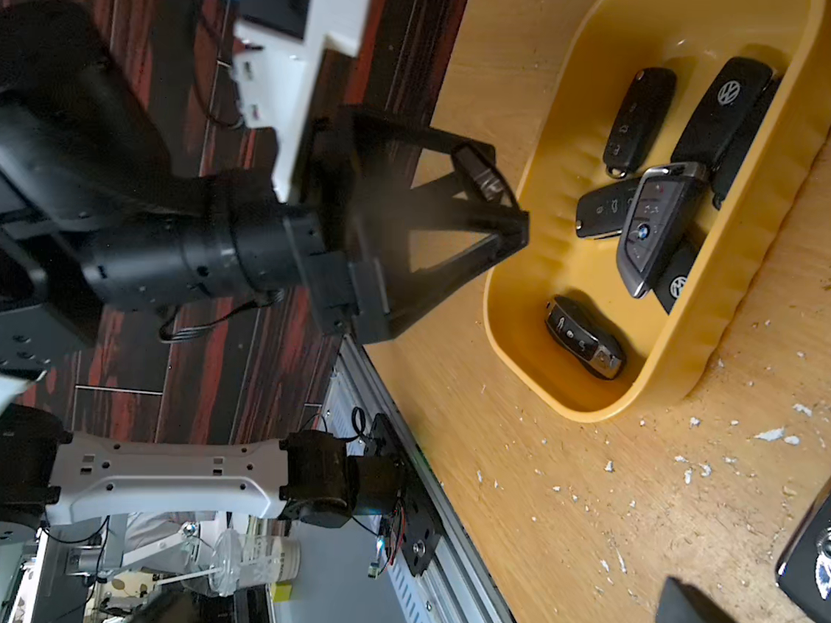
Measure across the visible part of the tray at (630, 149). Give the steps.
Real size: about 16.6 cm
Edges: (550, 108), (779, 226)
Size in the image = sqrt((779 - 550)^2 + (226 - 108)^2) = 258 px
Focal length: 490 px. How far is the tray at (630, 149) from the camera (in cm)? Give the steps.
Distance = focal length * real size / size in the image = 490 * 16.6 / 258 = 31.5 cm
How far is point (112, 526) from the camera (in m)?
0.880
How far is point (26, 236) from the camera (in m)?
0.213
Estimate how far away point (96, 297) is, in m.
0.246
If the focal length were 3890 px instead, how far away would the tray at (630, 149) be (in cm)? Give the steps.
Distance = focal length * real size / size in the image = 3890 * 16.6 / 258 = 250.3 cm
